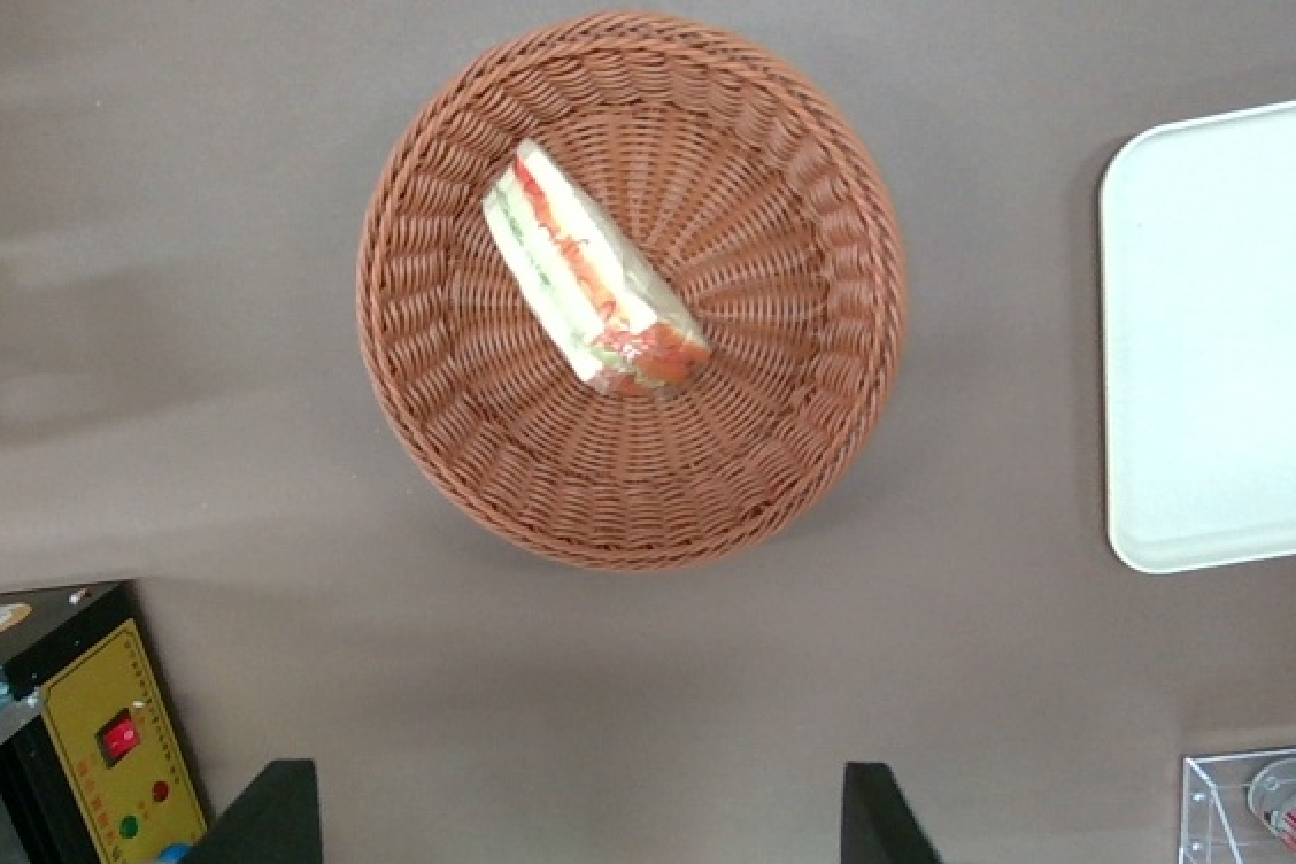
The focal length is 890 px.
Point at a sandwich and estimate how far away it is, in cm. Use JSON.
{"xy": [591, 272], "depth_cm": 41.9}
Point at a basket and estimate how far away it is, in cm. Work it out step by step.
Location: (442, 433)
Opposite edges: (630, 14), (630, 568)
Size in the image = 568 - 14 = 554 px
Physical size ≈ 28.9 cm
Distance = focal length × physical size / size in the image = 890 × 28.9 / 554 = 46.4 cm
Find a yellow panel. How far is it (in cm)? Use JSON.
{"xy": [109, 743], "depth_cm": 55.1}
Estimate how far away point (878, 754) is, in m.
0.616
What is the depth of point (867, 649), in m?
0.591
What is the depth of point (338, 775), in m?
0.642
